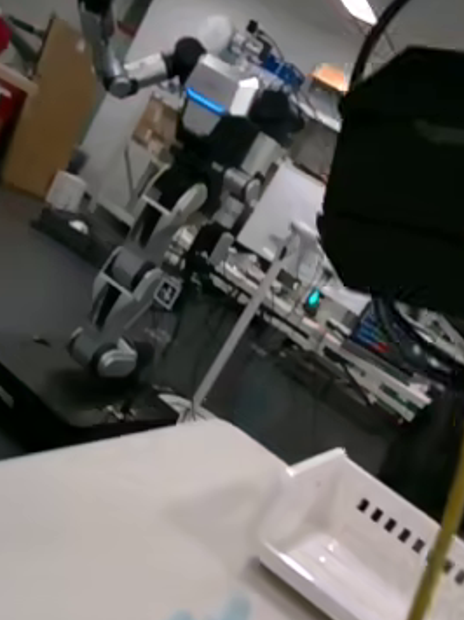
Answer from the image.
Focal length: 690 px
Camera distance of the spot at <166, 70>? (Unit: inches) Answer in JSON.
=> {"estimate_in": 105.0}
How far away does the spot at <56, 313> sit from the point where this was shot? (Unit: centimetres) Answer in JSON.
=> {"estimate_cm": 381.2}
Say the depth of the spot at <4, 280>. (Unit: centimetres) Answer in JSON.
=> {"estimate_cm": 383.6}
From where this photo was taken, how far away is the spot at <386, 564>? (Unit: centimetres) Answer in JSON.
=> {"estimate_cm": 96.2}
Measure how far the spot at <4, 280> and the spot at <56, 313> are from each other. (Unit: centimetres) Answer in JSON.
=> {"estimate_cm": 33.1}
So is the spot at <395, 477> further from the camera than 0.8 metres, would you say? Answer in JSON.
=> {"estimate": true}
